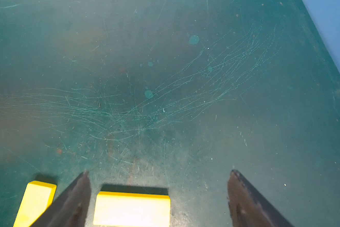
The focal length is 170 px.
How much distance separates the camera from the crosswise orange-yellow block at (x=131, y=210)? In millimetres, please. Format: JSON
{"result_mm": 214}

